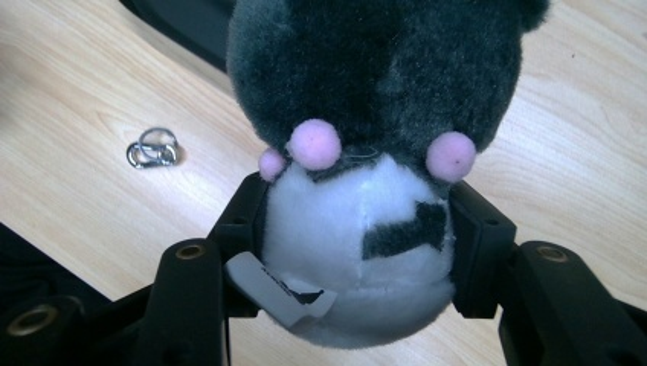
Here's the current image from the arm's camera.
grip width for the silver clasp: 45 millimeters
the small plush toy near (x=366, y=138) ↔ the silver clasp near (x=153, y=147) distance: 268 millimeters
proximity winner the silver clasp vs the small plush toy: The small plush toy
